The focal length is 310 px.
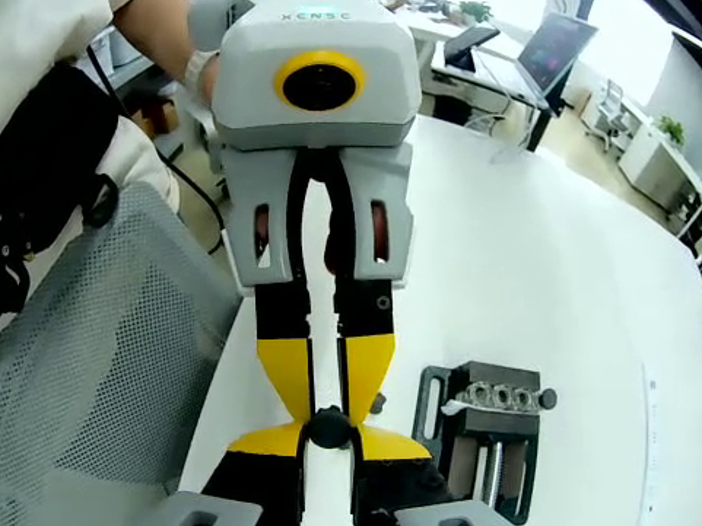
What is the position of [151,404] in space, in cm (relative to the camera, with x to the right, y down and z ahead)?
(-17.6, 12.6, 21.2)

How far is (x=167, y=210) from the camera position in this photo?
0.22 m

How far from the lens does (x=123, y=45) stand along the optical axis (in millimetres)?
886

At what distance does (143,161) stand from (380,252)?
0.708ft

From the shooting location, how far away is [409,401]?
25.3 cm

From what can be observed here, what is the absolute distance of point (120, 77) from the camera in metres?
0.88

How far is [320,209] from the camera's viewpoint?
14.79 inches

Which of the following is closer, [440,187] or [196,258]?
[196,258]

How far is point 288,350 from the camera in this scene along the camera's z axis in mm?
115

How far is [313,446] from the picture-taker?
0.723 ft

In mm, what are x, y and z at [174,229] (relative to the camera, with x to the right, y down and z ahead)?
(-148, -30, 229)

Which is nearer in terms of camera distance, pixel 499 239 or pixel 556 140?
pixel 499 239

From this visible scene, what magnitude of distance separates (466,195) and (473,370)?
0.28 m

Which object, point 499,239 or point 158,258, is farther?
point 499,239

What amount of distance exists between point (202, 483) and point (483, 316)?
32.0 cm

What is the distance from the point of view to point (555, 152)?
91.23 inches

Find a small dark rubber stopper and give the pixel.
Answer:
[327, 426]

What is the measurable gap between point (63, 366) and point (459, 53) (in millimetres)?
785
